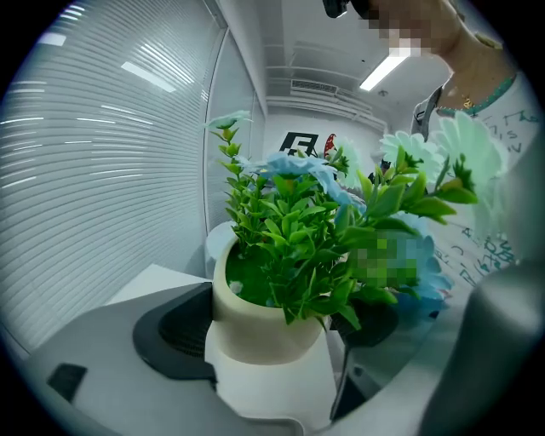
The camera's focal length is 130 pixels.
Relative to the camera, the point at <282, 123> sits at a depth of 8.5ft.
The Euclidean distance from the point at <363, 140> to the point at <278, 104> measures 7.2ft.
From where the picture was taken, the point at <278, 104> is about 7.4ft away.
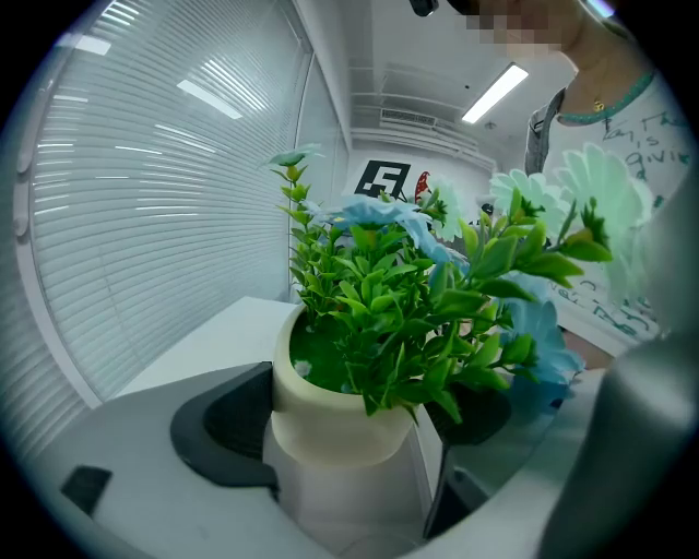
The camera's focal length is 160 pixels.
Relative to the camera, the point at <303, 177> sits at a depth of 3.5ft.
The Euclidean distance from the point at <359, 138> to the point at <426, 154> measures 4.4ft.
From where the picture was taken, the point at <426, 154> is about 8.6ft away.
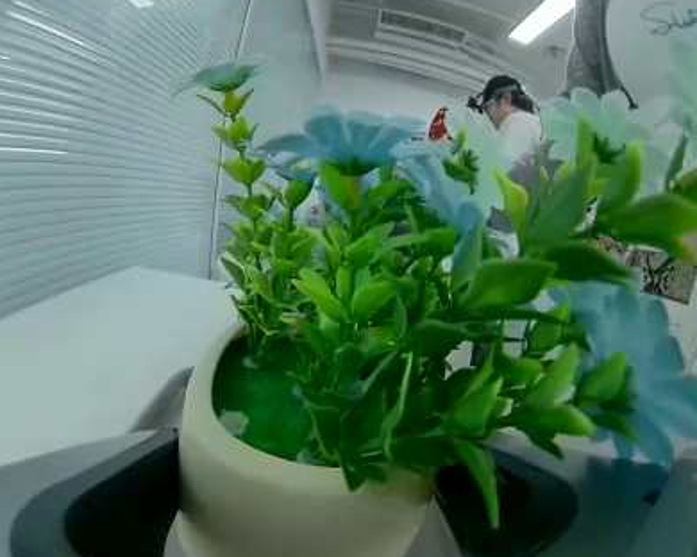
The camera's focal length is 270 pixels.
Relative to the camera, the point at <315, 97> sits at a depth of 8.5ft.
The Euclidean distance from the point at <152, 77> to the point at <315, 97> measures 8.4ft.
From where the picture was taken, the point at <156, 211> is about 2.1ft away.
